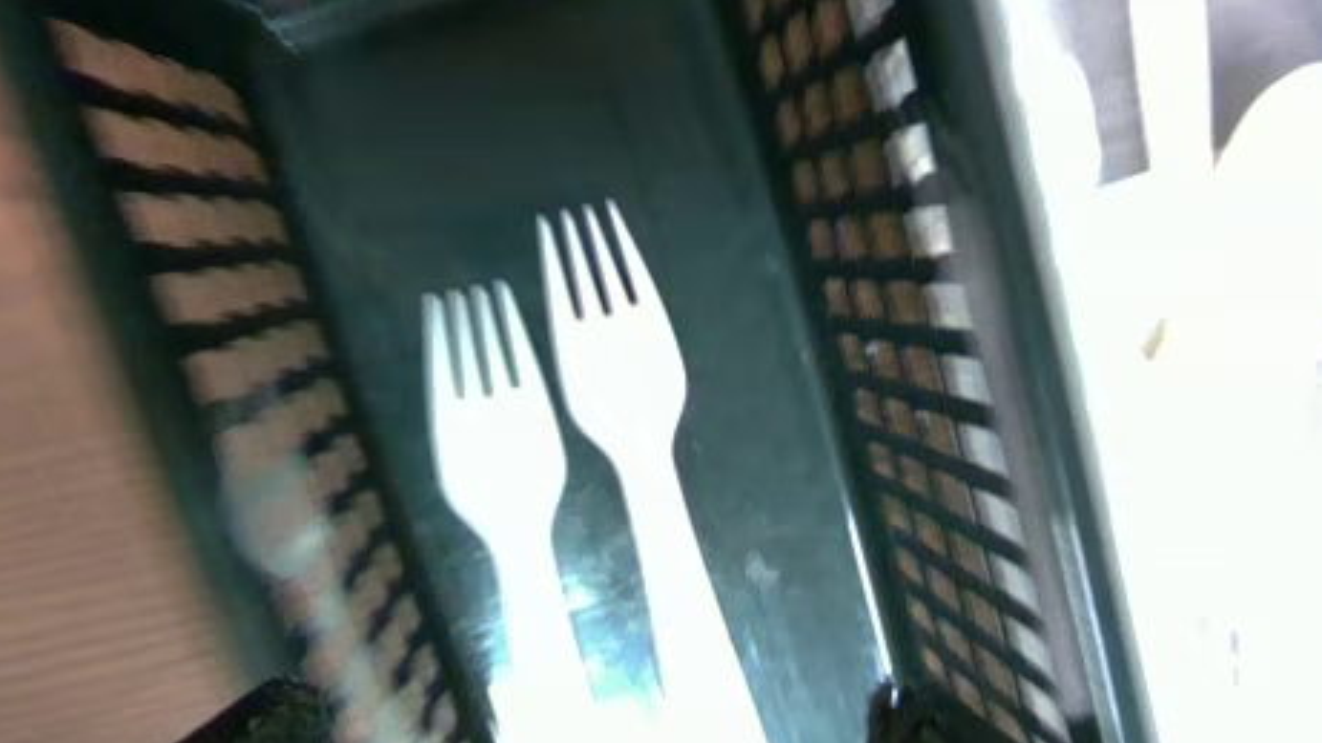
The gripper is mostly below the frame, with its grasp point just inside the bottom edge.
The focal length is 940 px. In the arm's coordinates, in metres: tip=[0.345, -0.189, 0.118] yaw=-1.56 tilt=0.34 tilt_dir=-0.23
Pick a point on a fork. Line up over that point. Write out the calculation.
Fork: at (612, 325)
Where the gripper would land: (542, 482)
Offset right in the image: about 0.015 m
Offset up in the image: about 0.036 m
Image right, in the arm's axes = (cos(yaw), sin(yaw)) = (cos(-1.56), sin(-1.56)) = (0.011, -1.000)
Image up, in the arm's axes = (-sin(yaw), cos(yaw)) = (1.000, 0.011)
Move = offset right * image right + offset up * image up = 0.015 * (0.011, -1.000) + 0.036 * (1.000, 0.011) = (0.036, -0.015) m
Goal = tip + move = (0.345, -0.189) + (0.036, -0.015) = (0.381, -0.204) m
Distance to move = sqrt(0.036^2 + (-0.015)^2) = 0.039 m
Lined up before moving (within 0.02 m)? 0.039 >= 0.02, so no
